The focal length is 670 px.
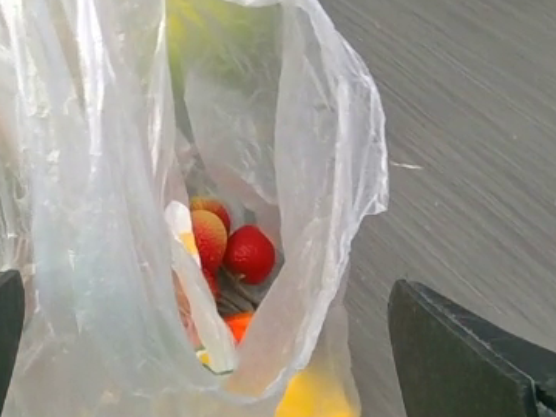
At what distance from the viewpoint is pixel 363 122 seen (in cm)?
21.5

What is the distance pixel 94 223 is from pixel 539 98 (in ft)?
1.710

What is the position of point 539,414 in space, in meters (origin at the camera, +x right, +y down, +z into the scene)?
(0.032, 0.025, 0.085)

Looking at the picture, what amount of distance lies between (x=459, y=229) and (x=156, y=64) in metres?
0.308

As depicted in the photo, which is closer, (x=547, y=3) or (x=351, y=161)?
(x=351, y=161)

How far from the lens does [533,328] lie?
1.507 feet

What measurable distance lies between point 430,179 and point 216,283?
18.9 cm

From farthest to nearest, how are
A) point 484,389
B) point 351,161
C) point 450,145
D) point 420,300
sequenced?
1. point 450,145
2. point 351,161
3. point 420,300
4. point 484,389

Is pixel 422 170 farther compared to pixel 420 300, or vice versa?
pixel 422 170

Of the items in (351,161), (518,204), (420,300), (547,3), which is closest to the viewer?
(420,300)

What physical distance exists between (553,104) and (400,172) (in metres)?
0.155

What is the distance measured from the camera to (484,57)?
0.625 meters

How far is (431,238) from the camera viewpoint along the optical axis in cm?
50.3

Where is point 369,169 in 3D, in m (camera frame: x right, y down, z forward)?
(0.028, -0.012, 0.215)

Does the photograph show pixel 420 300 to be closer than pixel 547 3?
Yes

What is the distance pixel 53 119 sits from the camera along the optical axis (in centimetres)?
15.1

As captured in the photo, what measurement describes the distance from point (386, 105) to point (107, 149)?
0.458 metres

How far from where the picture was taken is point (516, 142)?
562 mm

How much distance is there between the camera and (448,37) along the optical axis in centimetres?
64.2

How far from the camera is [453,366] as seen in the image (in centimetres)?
11.4

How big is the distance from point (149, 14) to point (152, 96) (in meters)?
0.033

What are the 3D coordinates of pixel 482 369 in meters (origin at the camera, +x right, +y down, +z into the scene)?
(0.030, 0.024, 0.101)

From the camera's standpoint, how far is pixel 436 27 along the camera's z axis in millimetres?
653
